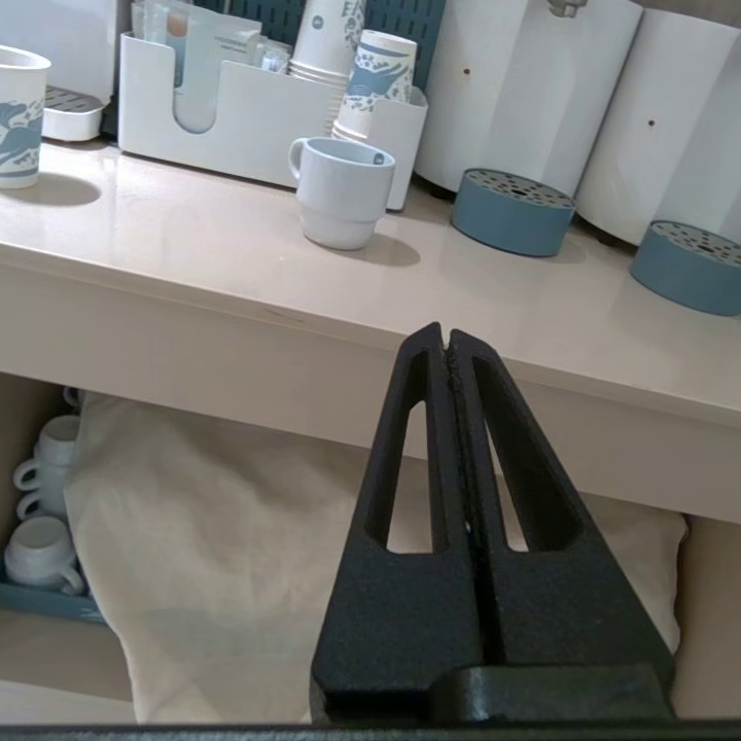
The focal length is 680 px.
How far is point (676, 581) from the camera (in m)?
0.817
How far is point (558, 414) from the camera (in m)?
0.485
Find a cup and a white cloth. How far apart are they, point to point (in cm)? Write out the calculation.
Cup: at (343, 171), depth ≈ 51.6 cm
White cloth: at (210, 500), depth ≈ 72.5 cm
Difference across the image ≈ 33.0 cm
Depth difference = 72.5 - 51.6 = 20.9 cm
Distance = √(difference across the image² + depth difference²) = √(33.0² + 20.9²) = 39.1 cm
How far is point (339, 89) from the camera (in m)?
0.627
